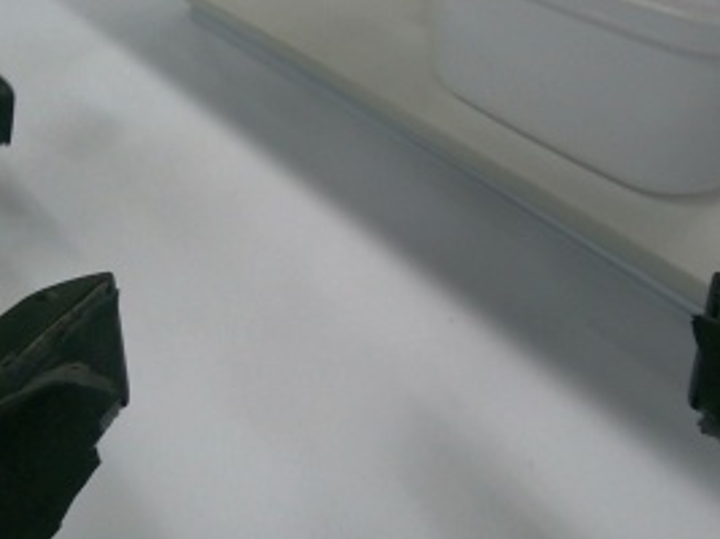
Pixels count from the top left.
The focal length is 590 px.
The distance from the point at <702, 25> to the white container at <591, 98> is 3.9 centimeters.
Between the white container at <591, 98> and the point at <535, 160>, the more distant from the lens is the point at <535, 160>.
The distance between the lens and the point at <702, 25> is 13.4 centimeters.
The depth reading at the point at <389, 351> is 18.0 centimeters.
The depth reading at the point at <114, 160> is 24.4 centimeters.
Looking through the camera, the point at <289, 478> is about 16.0 centimeters away.
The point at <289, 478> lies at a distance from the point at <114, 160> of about 15.7 centimeters.
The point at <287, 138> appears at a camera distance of 24.2 centimeters.
